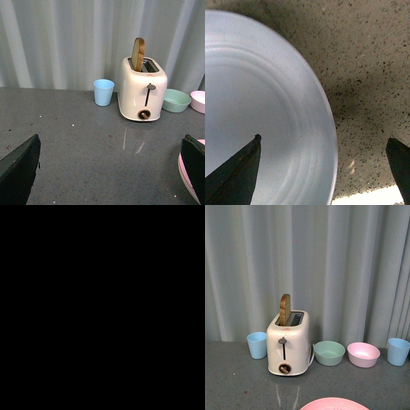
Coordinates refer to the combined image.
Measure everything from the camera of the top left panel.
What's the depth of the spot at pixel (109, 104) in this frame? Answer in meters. 0.675 meters.
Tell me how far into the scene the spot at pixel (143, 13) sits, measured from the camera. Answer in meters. 0.605 meters.
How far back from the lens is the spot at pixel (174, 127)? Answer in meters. 0.568 meters.
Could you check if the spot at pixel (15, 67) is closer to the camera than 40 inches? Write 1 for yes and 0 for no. 1
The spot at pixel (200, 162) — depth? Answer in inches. 3.3 inches.
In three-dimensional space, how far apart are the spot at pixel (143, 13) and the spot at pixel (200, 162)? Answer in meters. 0.630 meters.
